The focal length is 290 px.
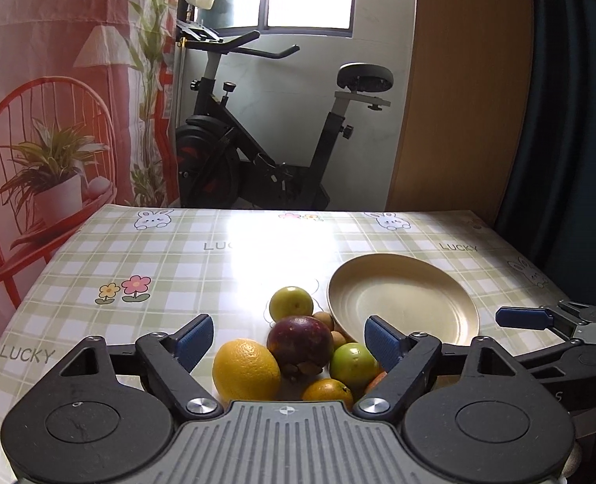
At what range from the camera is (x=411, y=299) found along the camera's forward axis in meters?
0.365

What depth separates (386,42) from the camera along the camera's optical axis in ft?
3.433

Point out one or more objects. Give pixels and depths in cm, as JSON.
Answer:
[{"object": "counter", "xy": [137, 260], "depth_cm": 39.0}]

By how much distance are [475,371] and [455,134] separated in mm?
715

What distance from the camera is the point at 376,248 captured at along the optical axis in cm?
47.6

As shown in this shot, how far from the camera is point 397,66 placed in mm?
1094

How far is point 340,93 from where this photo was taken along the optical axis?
94.4 centimetres

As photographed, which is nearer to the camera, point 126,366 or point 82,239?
point 126,366

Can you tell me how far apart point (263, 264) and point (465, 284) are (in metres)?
0.317

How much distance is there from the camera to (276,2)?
1188 millimetres

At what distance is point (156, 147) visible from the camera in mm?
1022

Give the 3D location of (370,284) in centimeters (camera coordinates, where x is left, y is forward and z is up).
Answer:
(-9.8, 38.4, -5.6)

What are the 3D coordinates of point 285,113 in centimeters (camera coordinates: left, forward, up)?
(5.7, 134.0, 62.9)

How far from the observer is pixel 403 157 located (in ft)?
2.284

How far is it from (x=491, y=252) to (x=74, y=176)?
0.934 metres

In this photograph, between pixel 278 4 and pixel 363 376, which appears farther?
pixel 278 4

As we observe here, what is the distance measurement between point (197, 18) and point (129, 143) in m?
1.150
